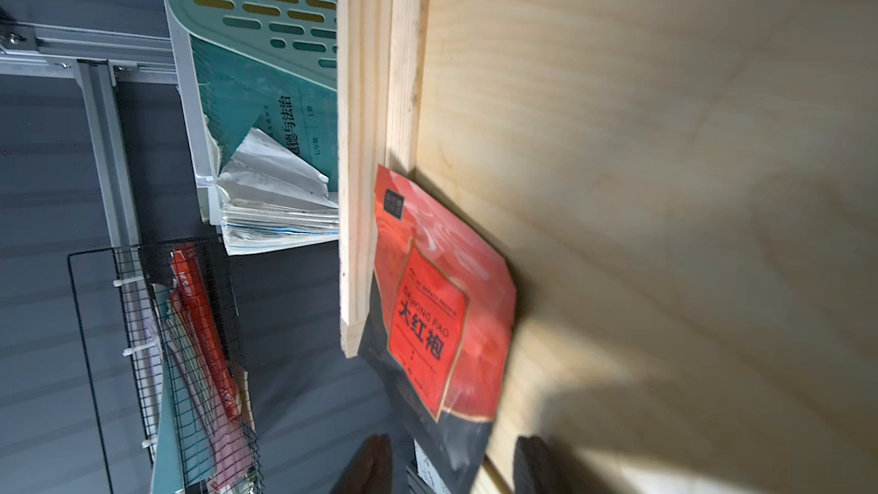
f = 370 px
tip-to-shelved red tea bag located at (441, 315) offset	left by 0.6 centimetres / up by 1.5 centimetres / forward by 3.4 centimetres
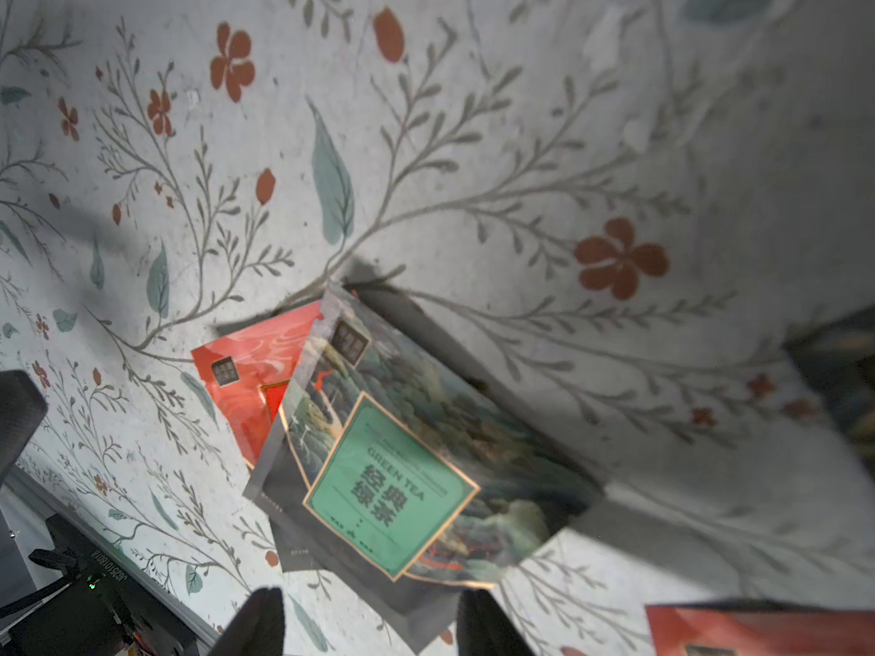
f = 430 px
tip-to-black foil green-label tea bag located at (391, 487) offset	right by 0.4 centimetres / up by 0.6 centimetres / forward by 3.0 centimetres
